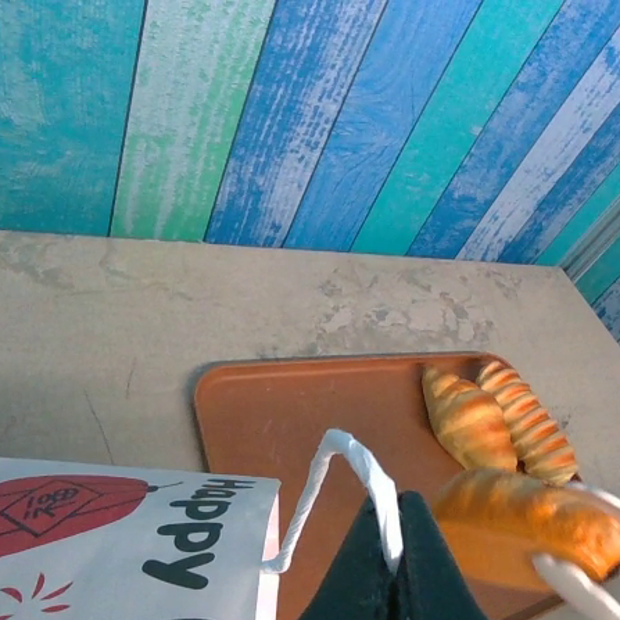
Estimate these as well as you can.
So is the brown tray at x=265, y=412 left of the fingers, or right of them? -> left
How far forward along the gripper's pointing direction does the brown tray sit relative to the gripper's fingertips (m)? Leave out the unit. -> 0.309
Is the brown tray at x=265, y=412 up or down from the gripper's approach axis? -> down
